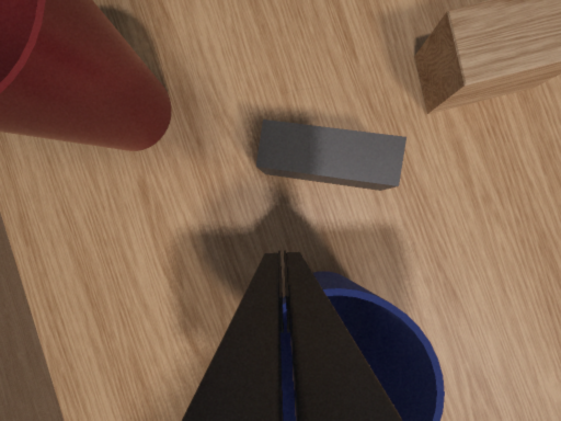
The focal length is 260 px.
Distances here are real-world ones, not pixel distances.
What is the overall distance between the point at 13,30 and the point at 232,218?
0.167 meters

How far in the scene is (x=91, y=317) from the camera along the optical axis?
0.699 feet

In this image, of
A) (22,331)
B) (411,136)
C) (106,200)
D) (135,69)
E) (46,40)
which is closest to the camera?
(46,40)

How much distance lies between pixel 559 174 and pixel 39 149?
0.397m

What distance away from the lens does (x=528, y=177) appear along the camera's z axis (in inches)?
7.14

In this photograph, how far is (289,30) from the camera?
0.196 meters

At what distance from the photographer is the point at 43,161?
21.6 cm

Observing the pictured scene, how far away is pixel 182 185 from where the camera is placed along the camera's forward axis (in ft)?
0.673

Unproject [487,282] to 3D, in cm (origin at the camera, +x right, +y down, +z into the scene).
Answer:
(14.7, 5.1, 18.4)

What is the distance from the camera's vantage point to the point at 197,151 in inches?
8.02

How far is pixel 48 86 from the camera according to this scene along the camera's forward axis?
4.14 inches

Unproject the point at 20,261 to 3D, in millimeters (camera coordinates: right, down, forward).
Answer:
(-220, 43, 219)

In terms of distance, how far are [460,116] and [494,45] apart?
0.051 meters

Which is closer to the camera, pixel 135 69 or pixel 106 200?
pixel 135 69

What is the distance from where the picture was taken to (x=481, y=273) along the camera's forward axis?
7.27 inches

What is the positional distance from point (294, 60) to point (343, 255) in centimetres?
15.2

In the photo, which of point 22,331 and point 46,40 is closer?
point 46,40
